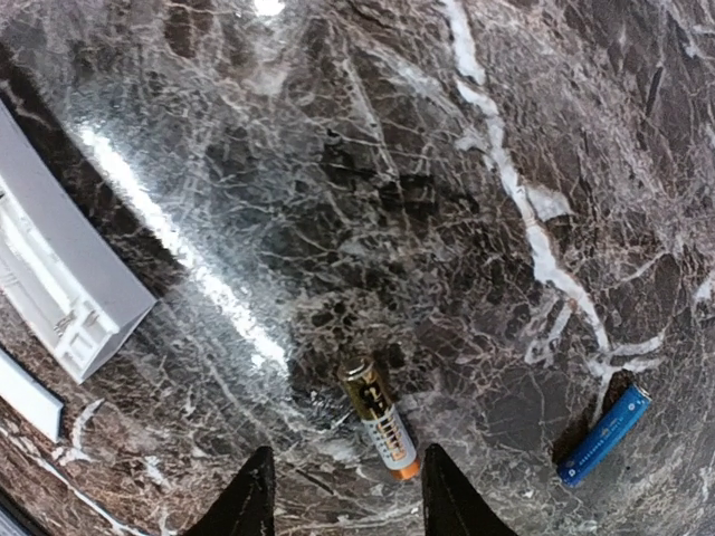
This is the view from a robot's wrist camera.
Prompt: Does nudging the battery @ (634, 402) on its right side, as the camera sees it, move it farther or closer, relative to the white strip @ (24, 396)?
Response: closer

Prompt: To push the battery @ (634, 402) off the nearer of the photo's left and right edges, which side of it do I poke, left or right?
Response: left

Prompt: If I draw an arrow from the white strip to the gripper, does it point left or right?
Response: right

